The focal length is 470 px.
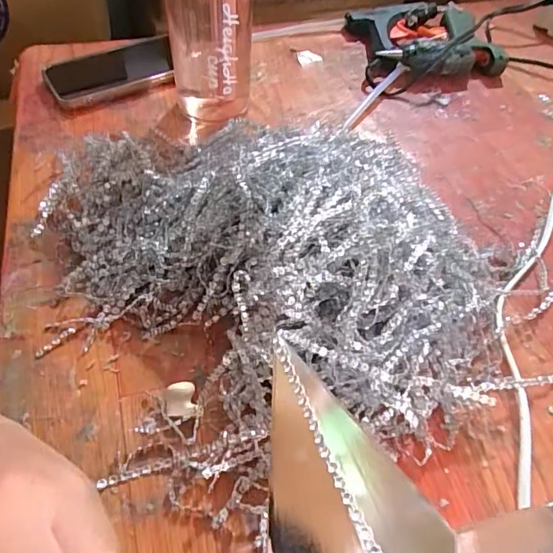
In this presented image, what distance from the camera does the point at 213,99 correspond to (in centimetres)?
44.5

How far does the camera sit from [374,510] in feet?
0.595

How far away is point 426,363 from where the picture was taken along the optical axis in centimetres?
26.4

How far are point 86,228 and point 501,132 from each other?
381 millimetres

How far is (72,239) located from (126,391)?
4.85 inches

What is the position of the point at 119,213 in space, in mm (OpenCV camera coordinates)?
(-112, -46, 326)

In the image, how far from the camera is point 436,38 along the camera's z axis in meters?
0.501

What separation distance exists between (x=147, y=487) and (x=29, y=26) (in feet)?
4.191

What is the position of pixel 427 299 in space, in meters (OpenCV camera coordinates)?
(0.085, 0.012, 0.279)

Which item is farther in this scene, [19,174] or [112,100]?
[112,100]

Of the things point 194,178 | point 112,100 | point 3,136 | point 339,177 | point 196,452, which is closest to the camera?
point 196,452

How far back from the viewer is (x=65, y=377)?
27.9 centimetres

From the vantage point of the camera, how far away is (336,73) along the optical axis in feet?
1.661

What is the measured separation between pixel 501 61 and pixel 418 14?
0.389 ft

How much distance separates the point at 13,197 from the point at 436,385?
1.124 feet

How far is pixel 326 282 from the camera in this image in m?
0.259

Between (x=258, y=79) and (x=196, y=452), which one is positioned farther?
(x=258, y=79)

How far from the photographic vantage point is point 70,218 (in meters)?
0.339

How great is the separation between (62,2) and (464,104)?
1.087 meters

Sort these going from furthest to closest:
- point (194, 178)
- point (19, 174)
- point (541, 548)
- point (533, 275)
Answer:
point (19, 174) > point (533, 275) > point (194, 178) > point (541, 548)

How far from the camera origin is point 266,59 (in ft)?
1.665

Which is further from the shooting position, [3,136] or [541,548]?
[3,136]

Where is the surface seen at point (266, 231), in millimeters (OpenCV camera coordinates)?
(-6, -26, 259)
